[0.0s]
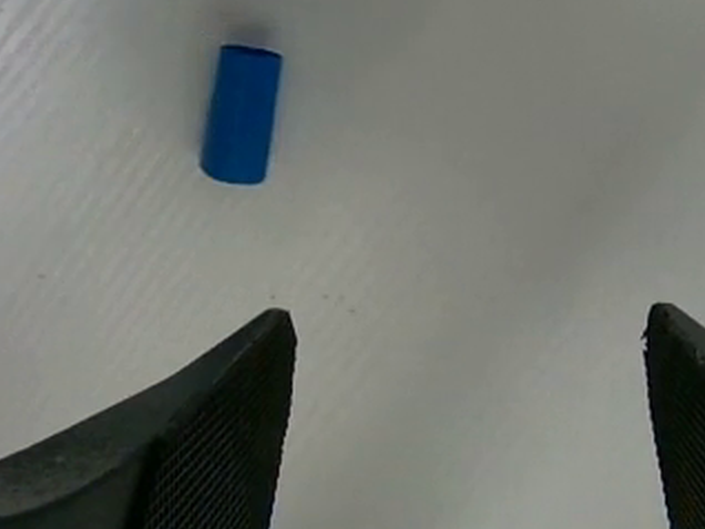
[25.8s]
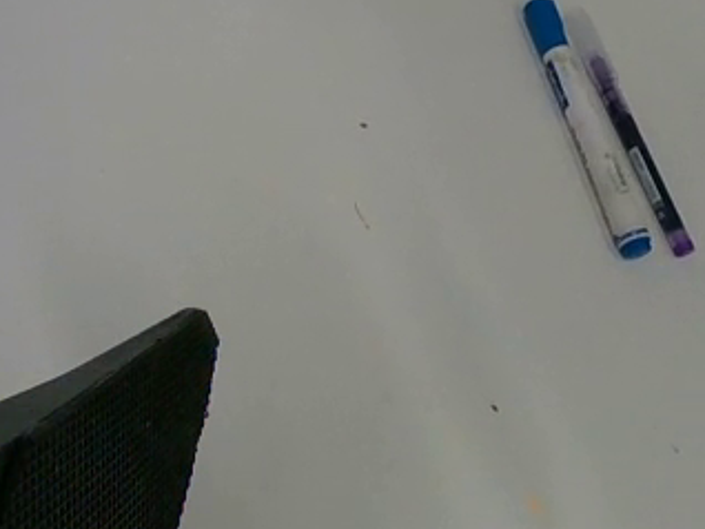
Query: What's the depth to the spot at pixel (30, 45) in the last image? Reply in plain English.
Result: From where the picture was taken, the spot at pixel (30, 45) in the last image is about 37.2 centimeters away.
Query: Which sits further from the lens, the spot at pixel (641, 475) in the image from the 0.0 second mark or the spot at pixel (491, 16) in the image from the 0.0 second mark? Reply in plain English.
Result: Seen from the camera, of the spot at pixel (491, 16) in the image from the 0.0 second mark and the spot at pixel (641, 475) in the image from the 0.0 second mark the further one is the spot at pixel (641, 475) in the image from the 0.0 second mark.
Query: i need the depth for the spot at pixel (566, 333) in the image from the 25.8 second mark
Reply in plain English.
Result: The spot at pixel (566, 333) in the image from the 25.8 second mark is at a depth of 36.9 centimeters.
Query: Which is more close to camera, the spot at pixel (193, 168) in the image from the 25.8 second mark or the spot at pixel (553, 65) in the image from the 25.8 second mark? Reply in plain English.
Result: Out of the spot at pixel (193, 168) in the image from the 25.8 second mark and the spot at pixel (553, 65) in the image from the 25.8 second mark, closest to the camera is the spot at pixel (193, 168) in the image from the 25.8 second mark.
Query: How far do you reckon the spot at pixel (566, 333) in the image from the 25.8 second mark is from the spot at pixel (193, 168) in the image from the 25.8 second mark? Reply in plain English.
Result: The straight-line distance between the spot at pixel (566, 333) in the image from the 25.8 second mark and the spot at pixel (193, 168) in the image from the 25.8 second mark is 17.0 centimeters.
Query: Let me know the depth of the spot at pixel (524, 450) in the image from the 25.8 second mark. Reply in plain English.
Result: The spot at pixel (524, 450) in the image from the 25.8 second mark is at a depth of 34.5 centimeters.
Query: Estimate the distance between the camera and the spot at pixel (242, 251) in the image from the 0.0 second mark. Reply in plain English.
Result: From the lens, the spot at pixel (242, 251) in the image from the 0.0 second mark is about 23.1 centimeters away.
